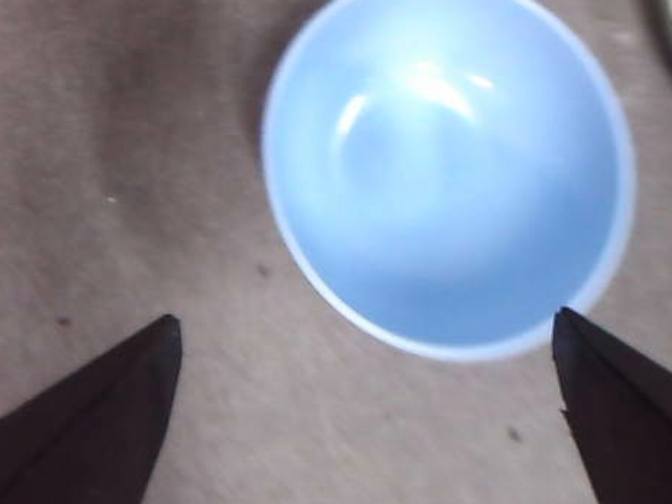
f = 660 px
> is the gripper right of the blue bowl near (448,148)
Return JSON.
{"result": false}
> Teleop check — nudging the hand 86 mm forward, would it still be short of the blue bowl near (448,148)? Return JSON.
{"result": true}
